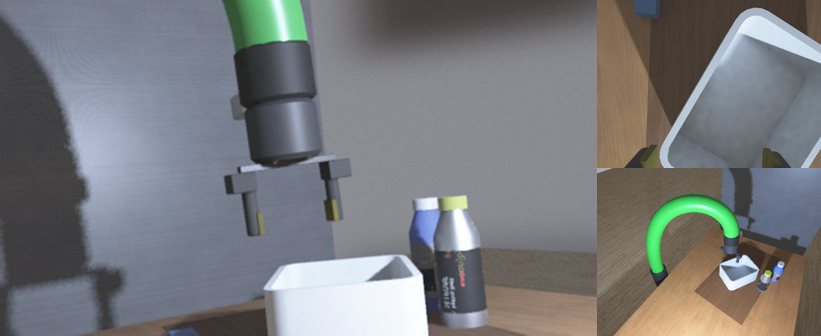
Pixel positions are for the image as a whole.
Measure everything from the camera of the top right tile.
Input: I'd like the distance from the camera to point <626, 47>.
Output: 22.6 cm
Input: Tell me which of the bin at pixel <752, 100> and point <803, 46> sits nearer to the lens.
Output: Point <803, 46>
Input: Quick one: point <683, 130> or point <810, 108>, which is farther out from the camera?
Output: Point <683, 130>
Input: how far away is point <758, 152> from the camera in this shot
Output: 24.1 cm
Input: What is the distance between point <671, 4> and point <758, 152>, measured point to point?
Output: 23.7 cm
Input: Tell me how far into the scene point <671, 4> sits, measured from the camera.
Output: 22.3 cm
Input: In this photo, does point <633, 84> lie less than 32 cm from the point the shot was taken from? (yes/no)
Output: Yes
